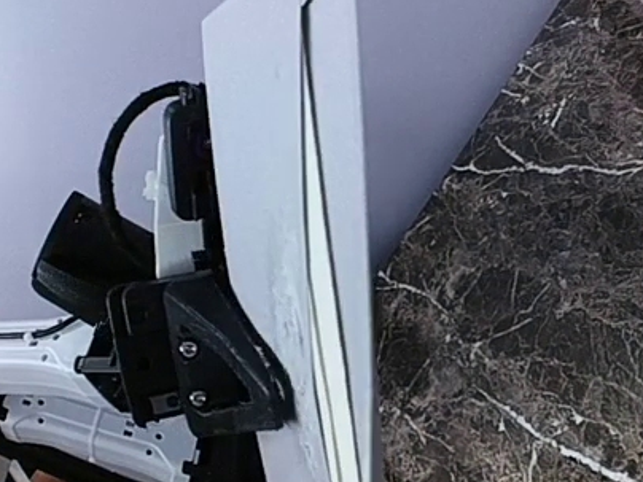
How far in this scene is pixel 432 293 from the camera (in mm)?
569

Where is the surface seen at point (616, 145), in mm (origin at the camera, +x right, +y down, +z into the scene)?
(266, -88, 439)

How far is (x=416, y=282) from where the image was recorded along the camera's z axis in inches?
23.79

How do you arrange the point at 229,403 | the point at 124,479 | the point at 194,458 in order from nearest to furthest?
1. the point at 229,403
2. the point at 194,458
3. the point at 124,479

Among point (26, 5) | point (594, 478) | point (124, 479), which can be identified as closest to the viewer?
point (594, 478)

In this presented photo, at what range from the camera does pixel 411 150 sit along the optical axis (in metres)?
0.689

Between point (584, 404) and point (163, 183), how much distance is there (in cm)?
31.5

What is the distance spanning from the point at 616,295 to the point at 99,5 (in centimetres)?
59.1

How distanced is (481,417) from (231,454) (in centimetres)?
23.5

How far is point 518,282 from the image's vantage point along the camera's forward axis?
0.467m

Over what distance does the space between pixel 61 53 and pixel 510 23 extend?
1.878 ft

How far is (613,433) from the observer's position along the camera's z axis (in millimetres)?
314

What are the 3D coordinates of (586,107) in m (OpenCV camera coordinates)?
(0.266, -0.137, 0.495)

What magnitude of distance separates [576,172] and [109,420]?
1.622 ft

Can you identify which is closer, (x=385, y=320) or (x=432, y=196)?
(x=385, y=320)

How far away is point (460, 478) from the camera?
0.406 metres

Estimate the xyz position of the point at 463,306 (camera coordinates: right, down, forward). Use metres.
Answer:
(0.137, 0.063, 0.513)

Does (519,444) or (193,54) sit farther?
(193,54)

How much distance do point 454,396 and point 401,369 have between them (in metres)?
0.091

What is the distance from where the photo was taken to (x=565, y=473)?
329 mm

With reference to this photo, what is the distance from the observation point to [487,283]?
501 millimetres

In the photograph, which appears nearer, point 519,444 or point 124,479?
point 519,444

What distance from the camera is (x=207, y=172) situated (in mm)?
215
